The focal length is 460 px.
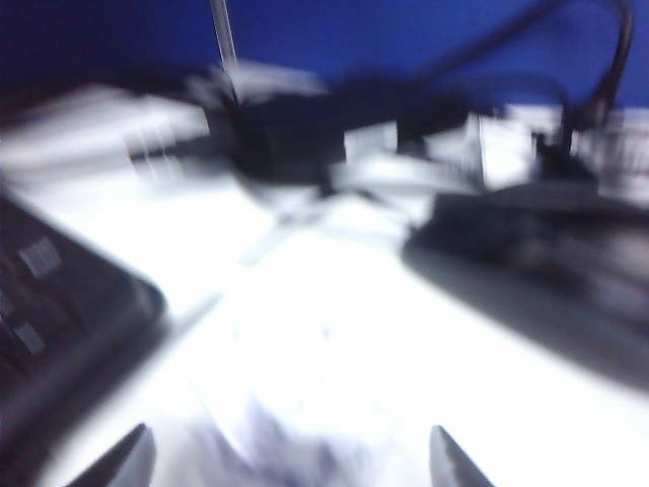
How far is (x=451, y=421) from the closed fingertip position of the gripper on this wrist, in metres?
0.053

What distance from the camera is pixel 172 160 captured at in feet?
0.664

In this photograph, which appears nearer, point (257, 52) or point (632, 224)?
point (632, 224)

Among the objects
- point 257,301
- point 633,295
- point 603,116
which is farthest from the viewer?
point 603,116

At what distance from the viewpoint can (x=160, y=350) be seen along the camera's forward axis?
15.0 centimetres

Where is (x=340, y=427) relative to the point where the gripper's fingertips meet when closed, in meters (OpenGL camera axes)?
(0.011, -0.012, -0.032)

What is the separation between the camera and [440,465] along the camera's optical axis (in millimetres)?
88

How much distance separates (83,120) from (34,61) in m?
0.100

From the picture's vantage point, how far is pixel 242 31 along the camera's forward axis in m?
0.456

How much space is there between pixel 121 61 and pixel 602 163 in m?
0.364

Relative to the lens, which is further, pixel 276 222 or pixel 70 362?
pixel 276 222

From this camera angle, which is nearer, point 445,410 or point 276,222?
point 445,410

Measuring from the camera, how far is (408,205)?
19.6 cm

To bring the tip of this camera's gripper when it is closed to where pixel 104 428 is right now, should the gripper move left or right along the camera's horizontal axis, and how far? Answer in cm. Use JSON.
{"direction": "left", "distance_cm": 5.6}

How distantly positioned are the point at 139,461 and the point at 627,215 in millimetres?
134

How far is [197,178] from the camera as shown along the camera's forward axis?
0.720ft

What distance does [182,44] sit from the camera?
16.98 inches

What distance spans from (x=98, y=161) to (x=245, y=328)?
141 millimetres

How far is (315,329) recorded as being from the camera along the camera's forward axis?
0.152 m

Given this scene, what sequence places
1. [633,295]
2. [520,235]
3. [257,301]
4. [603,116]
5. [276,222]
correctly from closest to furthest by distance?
[633,295] → [520,235] → [257,301] → [276,222] → [603,116]

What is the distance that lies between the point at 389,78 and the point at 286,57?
22.9 cm

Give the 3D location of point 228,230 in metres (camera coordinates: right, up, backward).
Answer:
(-0.043, 0.006, -0.191)

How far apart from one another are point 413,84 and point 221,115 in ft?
0.353

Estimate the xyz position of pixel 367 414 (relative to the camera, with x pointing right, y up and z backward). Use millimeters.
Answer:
(10, -48, -129)

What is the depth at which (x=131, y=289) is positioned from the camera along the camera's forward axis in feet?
0.488

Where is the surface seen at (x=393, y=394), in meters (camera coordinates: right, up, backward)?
(0.018, -0.043, -0.133)
